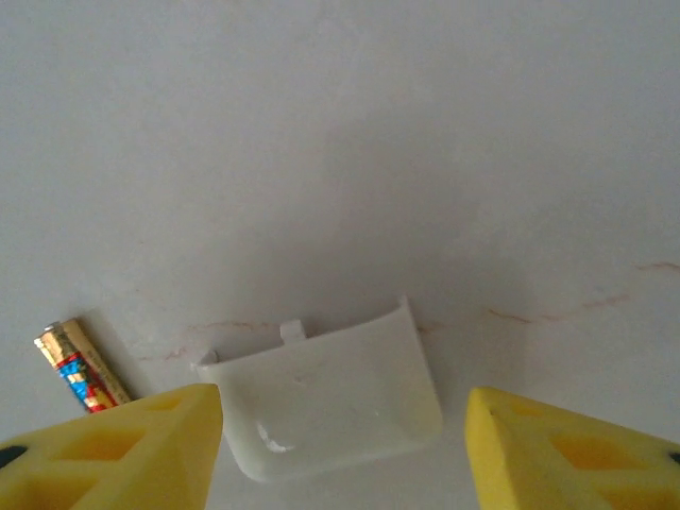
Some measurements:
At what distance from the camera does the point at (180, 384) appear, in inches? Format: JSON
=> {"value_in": 4.4}
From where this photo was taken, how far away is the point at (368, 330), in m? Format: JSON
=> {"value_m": 0.100}
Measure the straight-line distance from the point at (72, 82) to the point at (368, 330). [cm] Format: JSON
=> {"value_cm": 9.1}
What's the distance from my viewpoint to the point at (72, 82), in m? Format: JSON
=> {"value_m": 0.096}
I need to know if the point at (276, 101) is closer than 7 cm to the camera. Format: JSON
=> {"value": false}
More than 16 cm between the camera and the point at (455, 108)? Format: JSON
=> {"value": false}
